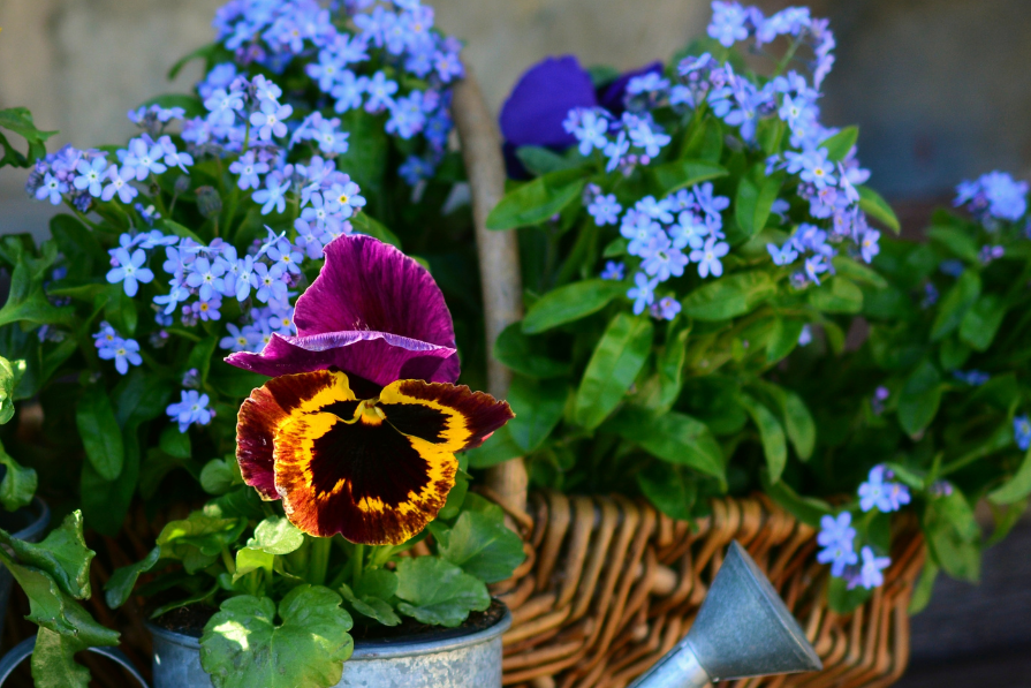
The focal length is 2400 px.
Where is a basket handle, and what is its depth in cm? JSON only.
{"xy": [492, 259], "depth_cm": 75.7}
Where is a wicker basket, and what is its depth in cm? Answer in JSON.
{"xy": [658, 591], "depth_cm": 80.7}
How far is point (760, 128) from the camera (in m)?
0.764
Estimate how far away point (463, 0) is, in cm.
110.4
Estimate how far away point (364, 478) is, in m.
0.641
